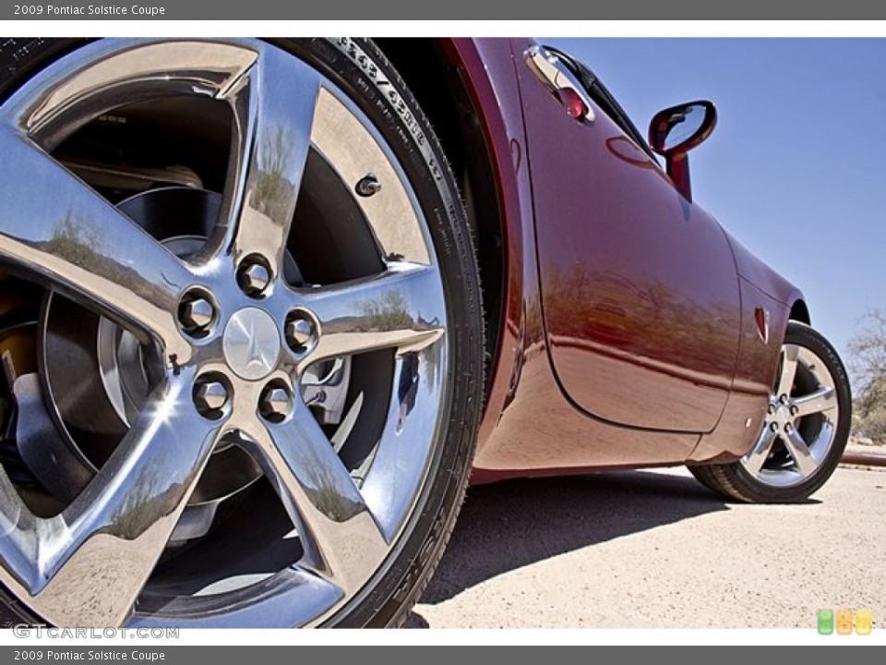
(1) What is the depth value of the surface at (197, 75)? In metres, please.
Solution: The camera is 1.69 meters from the surface at (197, 75).
(2) What's the z-distance of the mirror housing from the camera? In metres, please.
Solution: About 3.10 meters.
(3) Depth-wise, the surface at (559, 268) or the surface at (793, 352): which comes first?
Solution: The surface at (559, 268) is nearer.
(4) How far from the camera would you say the car door panel is? In metres, please.
Solution: About 2.39 meters.
(5) Estimate the distance between the camera and the surface at (496, 218). In metres, please.
Solution: Roughly 2.11 meters.
